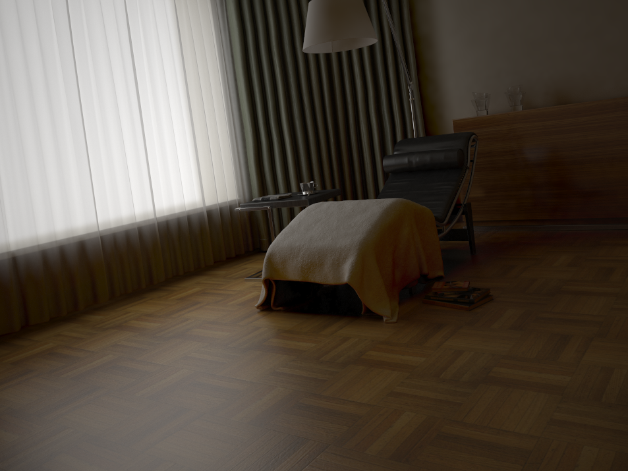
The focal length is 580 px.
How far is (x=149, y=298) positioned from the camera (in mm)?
3827

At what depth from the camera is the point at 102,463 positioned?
182 centimetres

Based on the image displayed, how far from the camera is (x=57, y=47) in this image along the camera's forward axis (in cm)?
346

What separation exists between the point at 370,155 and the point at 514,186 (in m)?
1.21

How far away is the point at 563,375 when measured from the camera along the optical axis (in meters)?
1.98

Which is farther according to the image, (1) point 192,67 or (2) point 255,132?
(2) point 255,132

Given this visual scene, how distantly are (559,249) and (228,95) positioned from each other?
2.70 meters

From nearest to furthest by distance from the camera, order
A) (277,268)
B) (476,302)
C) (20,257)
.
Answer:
(476,302), (277,268), (20,257)

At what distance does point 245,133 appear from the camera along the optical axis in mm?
4748

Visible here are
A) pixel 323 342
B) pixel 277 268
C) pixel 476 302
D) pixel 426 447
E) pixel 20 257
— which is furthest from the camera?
pixel 20 257

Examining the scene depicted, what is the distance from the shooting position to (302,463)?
1675 mm

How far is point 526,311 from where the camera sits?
264cm

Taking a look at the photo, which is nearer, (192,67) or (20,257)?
(20,257)

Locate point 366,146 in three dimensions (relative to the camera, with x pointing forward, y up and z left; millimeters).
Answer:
(4902, 757, -448)

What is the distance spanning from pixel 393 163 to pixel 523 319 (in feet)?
5.76

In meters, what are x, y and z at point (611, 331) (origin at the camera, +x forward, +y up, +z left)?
(2.29, -0.37, -1.15)

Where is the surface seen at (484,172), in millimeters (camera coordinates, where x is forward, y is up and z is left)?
(4458, 483, -1310)

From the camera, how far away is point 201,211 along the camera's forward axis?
4.39 metres

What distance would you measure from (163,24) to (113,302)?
1994mm

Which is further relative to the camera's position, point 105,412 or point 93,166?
point 93,166

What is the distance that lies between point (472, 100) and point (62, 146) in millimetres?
2986

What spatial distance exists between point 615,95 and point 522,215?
43.4 inches

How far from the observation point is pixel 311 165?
482 centimetres
